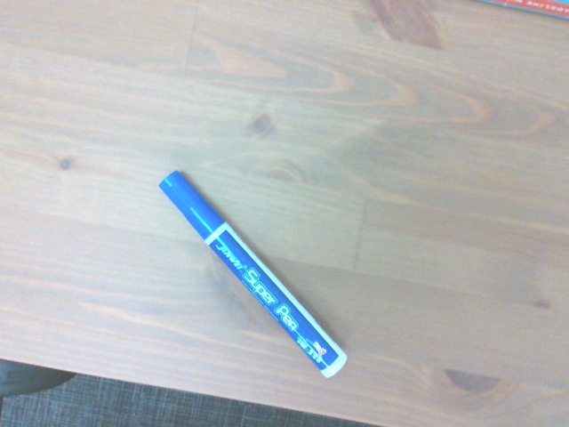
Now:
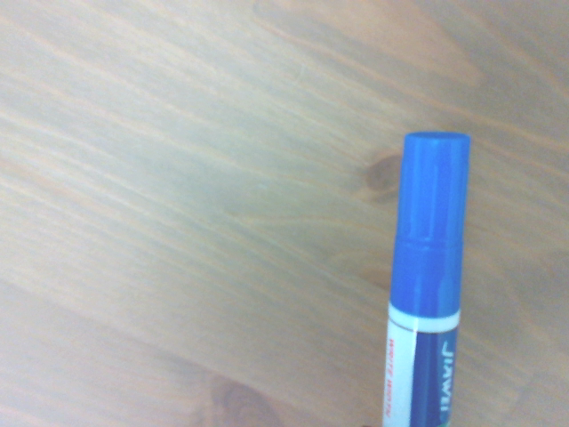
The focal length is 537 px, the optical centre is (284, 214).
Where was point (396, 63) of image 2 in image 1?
[248, 77]
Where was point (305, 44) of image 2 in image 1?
[208, 80]
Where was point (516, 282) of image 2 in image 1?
[338, 158]
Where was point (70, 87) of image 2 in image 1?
[116, 126]
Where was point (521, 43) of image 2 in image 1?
[298, 54]
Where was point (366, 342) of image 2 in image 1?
[279, 207]
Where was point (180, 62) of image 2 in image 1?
[158, 102]
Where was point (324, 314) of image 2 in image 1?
[255, 199]
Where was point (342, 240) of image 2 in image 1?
[252, 161]
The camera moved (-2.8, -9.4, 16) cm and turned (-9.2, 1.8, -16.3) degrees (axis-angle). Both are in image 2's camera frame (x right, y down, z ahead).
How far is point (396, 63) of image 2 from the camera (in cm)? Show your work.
In image 1: (248, 77)
Lens distortion: small
With the camera's turn undone = (248, 77) rotated by (9.2, -1.8, 16.3) degrees = (284, -26)
Disparity in x = 284 - 396 = -112 px
Pixels from centre = 284 - 284 = 0 px
Depth = (focal length × move right - pixels from centre × move ahead) / disparity = (537 × (-2.8) - 0 × 16) / (-112) = (-1503.6 - 0) / (-112) = -1503.6 / (-112) = 13.4 cm
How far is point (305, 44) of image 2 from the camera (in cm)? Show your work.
In image 1: (208, 80)
Lens distortion: small
With the camera's turn undone = (208, 80) rotated by (9.2, -1.8, 16.3) degrees = (242, -36)
Disparity in y = -36 - 44 = -80 px
Pixels from centre = -36 - 214 = -250 px
Depth = (focal length × move down - pixels from centre × move ahead) / disparity = (537 × (-9.4) - (-250) × 16) / (-80) = (-5047.8 - (-4000)) / (-80) = -1047.8 / (-80) = 13.1 cm
